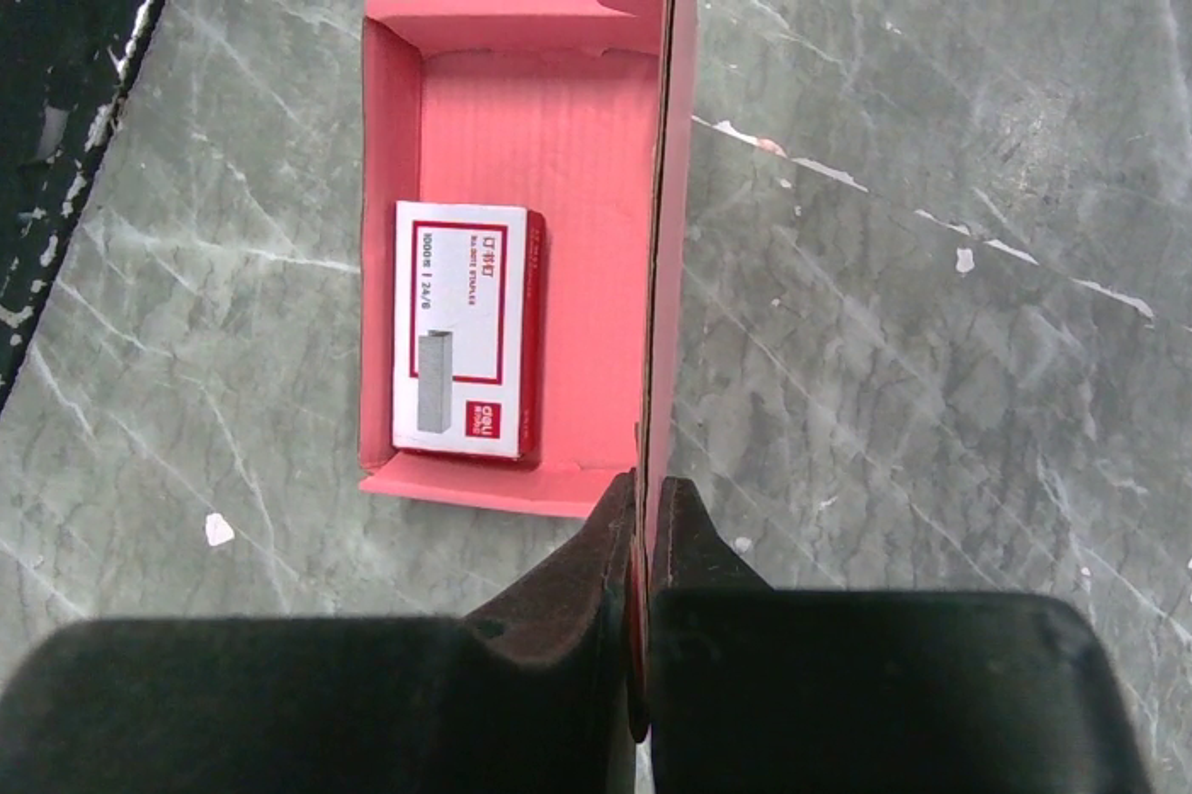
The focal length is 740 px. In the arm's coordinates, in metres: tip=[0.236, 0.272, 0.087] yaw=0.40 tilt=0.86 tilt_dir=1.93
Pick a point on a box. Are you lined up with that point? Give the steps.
Box: pixel (465, 245)
Where the gripper would land if it went straight down: (659, 463)
Offset right in the image ≈ -0.051 m
Offset up in the image ≈ 0.061 m
Image right, in the arm's axes = (cos(yaw), sin(yaw)) = (cos(0.40), sin(0.40)) = (0.921, 0.389)
Image up, in the arm's axes = (-sin(yaw), cos(yaw)) = (-0.389, 0.921)
Move = offset right * image right + offset up * image up = -0.051 * (0.921, 0.389) + 0.061 * (-0.389, 0.921) = (-0.071, 0.036) m
Target = tip + move = (0.236, 0.272) + (-0.071, 0.036) = (0.165, 0.308) m
Distance to move = sqrt((-0.071)^2 + 0.036^2) = 0.080 m
Lined up (within 0.02 m)? 0.080 >= 0.02, so no
